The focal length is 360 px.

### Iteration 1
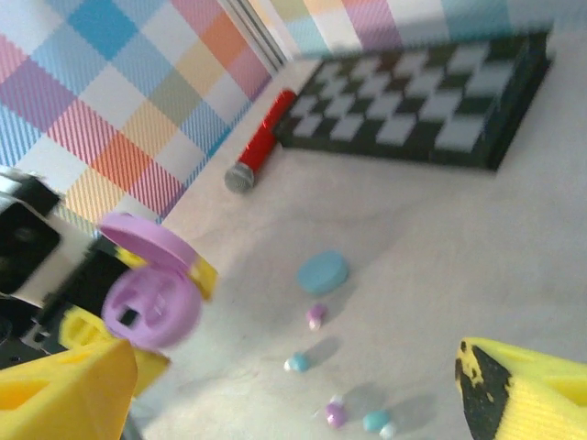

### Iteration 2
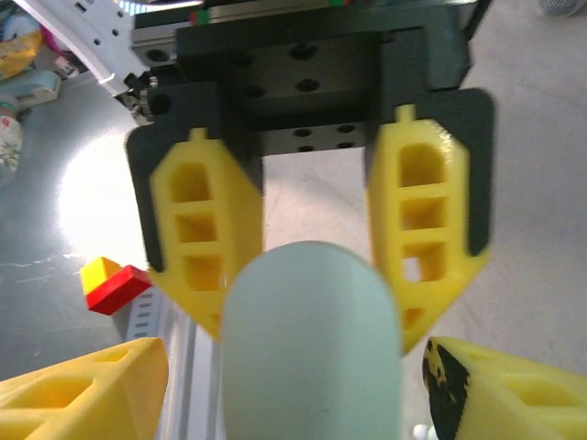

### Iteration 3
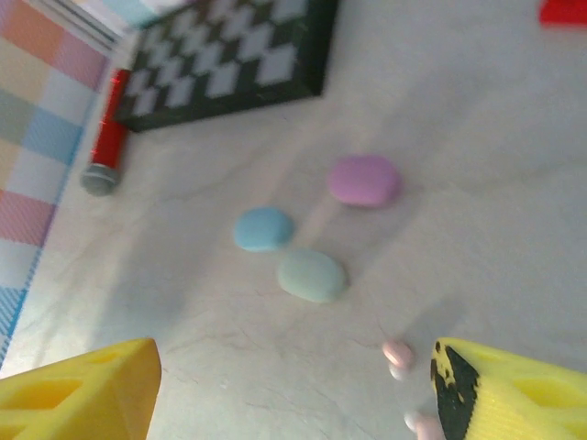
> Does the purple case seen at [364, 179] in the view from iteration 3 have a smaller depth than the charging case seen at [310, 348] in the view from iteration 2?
nope
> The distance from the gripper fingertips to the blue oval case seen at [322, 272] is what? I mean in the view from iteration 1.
about 31.8cm
